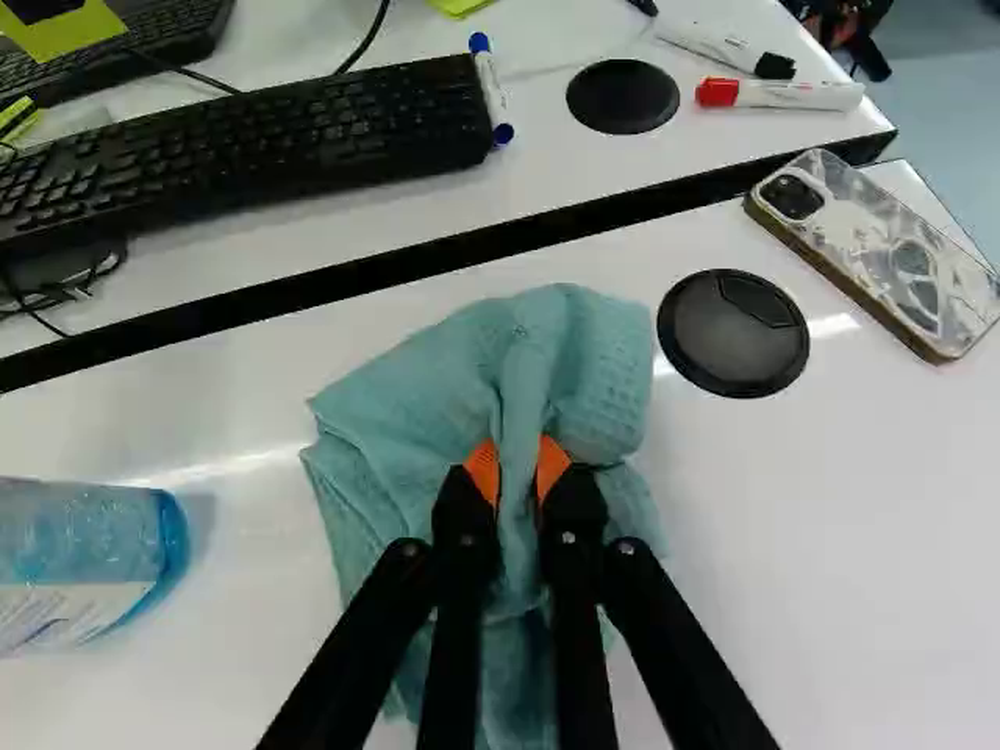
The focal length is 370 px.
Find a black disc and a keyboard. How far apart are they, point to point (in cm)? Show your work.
Black disc: at (619, 97), depth ≈ 30.0 cm
Keyboard: at (178, 32), depth ≈ 34.9 cm
Offset in the image plane ≈ 43.3 cm
Depth offset = 34.9 - 30.0 = 4.9 cm
Straight-line distance = sqrt(offset in the image plane^2 + depth offset^2) = sqrt(43.3^2 + 4.9^2) = 43.6 cm
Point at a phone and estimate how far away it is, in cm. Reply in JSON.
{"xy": [932, 292], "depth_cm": 22.3}
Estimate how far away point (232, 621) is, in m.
0.194
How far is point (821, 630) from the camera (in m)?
0.178
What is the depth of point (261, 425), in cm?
23.2
